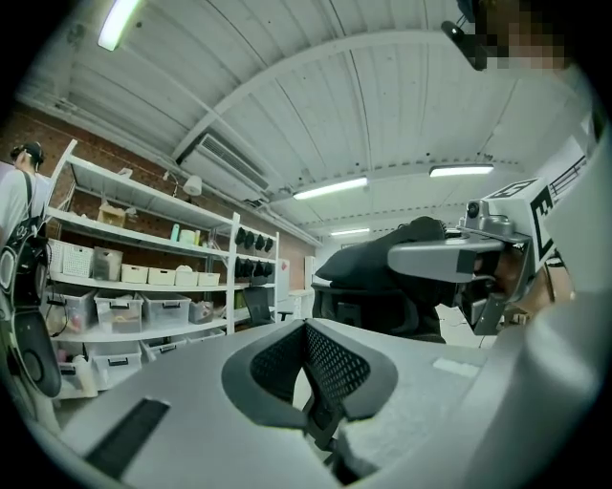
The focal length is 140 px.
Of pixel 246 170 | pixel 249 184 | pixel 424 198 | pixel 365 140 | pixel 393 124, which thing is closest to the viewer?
pixel 393 124

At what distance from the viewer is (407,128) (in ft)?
4.338

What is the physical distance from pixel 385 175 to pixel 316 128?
4.473 ft

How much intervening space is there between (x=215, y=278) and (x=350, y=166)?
8.408 ft

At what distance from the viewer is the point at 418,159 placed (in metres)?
1.810

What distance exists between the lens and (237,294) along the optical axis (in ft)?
6.716

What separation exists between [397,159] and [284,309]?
135.77 inches

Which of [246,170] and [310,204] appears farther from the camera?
[310,204]

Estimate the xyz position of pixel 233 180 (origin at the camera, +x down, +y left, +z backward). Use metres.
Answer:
(-1.002, 1.112, -1.990)

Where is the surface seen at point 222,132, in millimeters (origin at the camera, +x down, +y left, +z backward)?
(-1465, 1084, -1439)

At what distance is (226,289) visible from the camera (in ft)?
5.276

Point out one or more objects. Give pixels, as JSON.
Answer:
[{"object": "chair", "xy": [367, 312]}]

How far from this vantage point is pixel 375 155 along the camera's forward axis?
1.889 meters

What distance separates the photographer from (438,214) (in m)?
3.257

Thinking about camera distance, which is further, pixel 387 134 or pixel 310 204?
pixel 310 204

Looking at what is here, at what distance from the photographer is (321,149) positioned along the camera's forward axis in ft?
6.098

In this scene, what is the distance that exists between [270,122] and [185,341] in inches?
102.28

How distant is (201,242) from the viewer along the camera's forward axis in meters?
1.912
